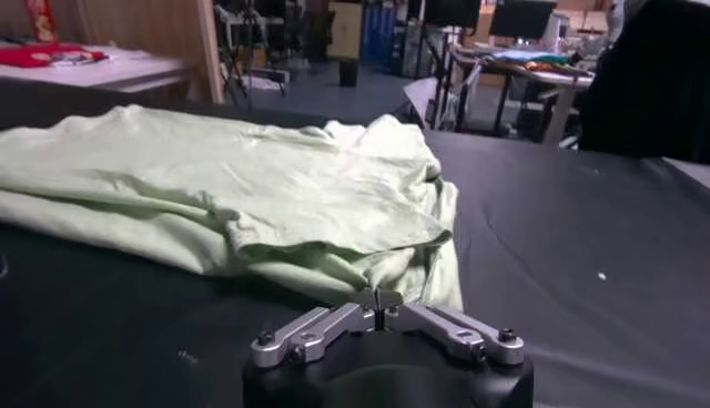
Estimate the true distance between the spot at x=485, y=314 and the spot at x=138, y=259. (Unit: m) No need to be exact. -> 0.26 metres
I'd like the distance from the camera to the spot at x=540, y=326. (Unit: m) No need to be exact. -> 0.24 metres
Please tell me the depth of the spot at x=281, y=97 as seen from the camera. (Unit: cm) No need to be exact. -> 430 centimetres
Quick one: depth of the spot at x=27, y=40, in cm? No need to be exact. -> 124 centimetres
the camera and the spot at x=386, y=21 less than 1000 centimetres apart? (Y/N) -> Y
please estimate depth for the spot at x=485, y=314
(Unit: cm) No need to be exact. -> 25 centimetres
